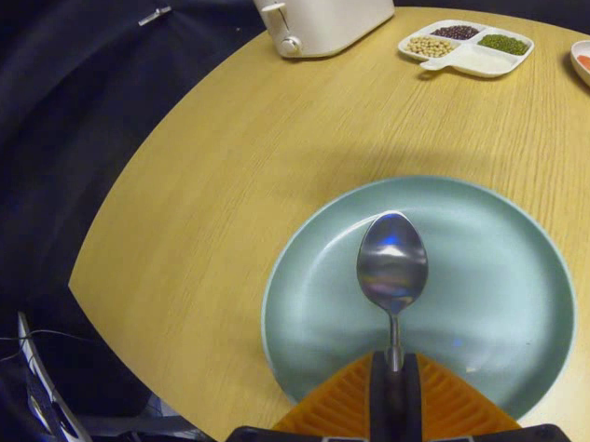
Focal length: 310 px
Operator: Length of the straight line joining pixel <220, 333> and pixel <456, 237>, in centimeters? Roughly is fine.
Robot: about 22 cm
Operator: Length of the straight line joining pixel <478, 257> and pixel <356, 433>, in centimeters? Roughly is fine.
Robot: about 16 cm
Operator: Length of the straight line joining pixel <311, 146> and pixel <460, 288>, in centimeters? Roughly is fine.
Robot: about 22 cm
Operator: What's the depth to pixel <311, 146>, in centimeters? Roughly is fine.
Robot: about 32 cm
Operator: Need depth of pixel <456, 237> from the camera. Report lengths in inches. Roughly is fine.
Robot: about 8 in
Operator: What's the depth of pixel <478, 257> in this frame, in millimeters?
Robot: about 180 mm
